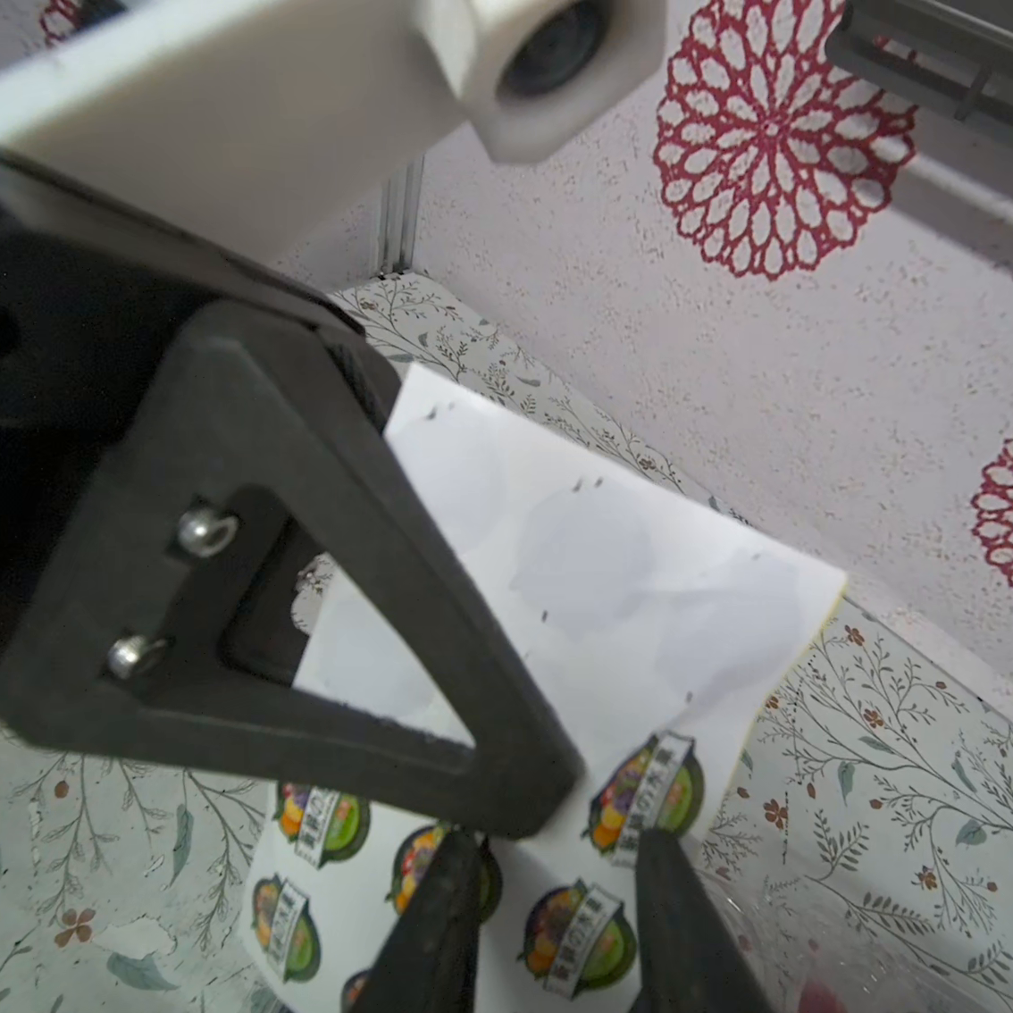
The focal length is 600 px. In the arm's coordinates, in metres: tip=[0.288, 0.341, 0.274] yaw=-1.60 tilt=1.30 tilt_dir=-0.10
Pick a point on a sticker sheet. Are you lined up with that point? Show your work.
Sticker sheet: at (657, 612)
Spot straight below the gripper: (554, 879)
Gap right in the picture ≈ 0.007 m
Gap up in the picture ≈ 0.023 m
Picture right, in the arm's axes = (cos(yaw), sin(yaw)) = (cos(-1.60), sin(-1.60)) = (-0.029, -1.000)
Picture up, in the arm's axes = (-sin(yaw), cos(yaw)) = (1.000, -0.029)
Move = gap right * picture right + gap up * picture up = 0.007 * (-0.029, -1.000) + 0.023 * (1.000, -0.029) = (0.023, -0.008) m
Goal = tip + move = (0.288, 0.341) + (0.023, -0.008) = (0.311, 0.333) m
Length of the move = sqrt(0.023^2 + (-0.008)^2) = 0.024 m
Lined up (within 0.02 m)? 0.024 >= 0.02, so no
